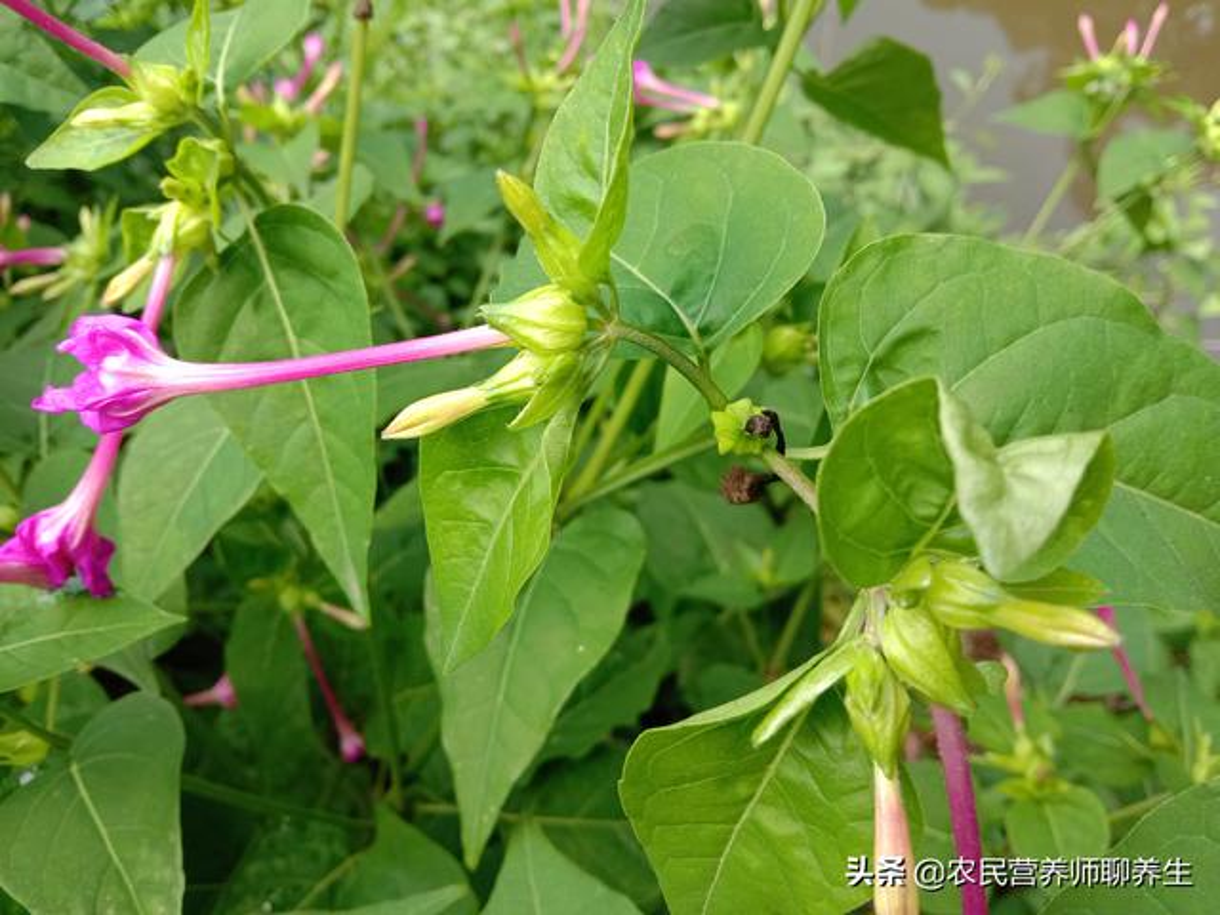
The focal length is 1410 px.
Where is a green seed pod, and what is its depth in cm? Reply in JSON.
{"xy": [877, 708], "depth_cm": 12.0}
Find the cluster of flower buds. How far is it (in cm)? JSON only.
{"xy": [994, 605], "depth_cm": 11.7}
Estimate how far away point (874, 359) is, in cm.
13.5
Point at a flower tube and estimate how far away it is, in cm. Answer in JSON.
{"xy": [166, 376], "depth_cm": 14.1}
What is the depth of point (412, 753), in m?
0.23
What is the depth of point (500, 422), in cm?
13.9
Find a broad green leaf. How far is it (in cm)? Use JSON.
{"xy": [296, 416], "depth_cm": 16.0}
